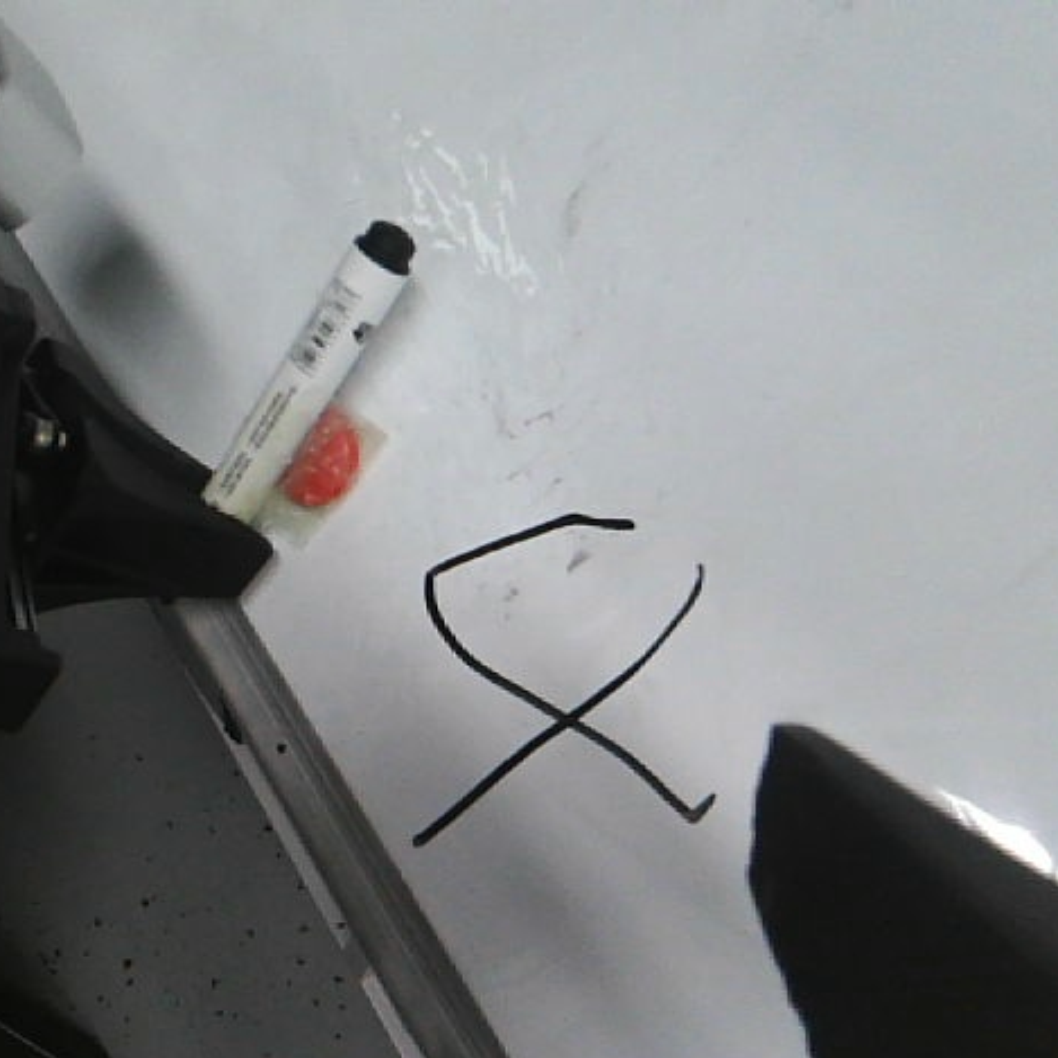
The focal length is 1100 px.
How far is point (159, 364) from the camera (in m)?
0.347
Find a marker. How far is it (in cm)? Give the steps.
Location: (373, 271)
Edges: (229, 512), (399, 228)
Apparent size = √((399 - 229)² + (512 - 228)²) = 331 px
Actual size ≈ 8.9 cm
Distance = focal length × actual size / apparent size = 1100 × 8.9 / 331 = 29.6 cm
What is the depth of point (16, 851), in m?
1.183
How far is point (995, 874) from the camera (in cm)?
8.3
